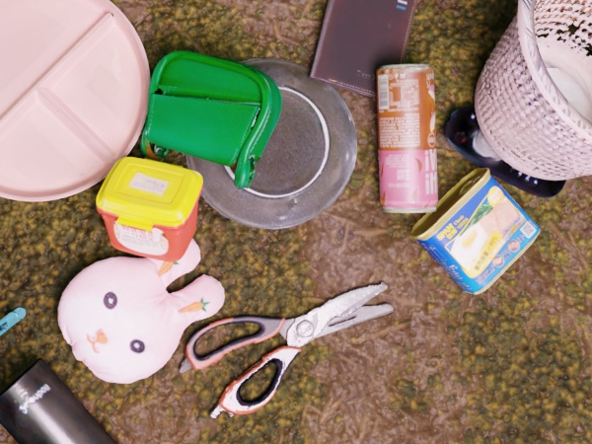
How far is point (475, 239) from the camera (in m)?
0.884
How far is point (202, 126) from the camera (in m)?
0.857
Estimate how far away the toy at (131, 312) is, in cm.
89.0
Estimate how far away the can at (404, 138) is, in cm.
91.1
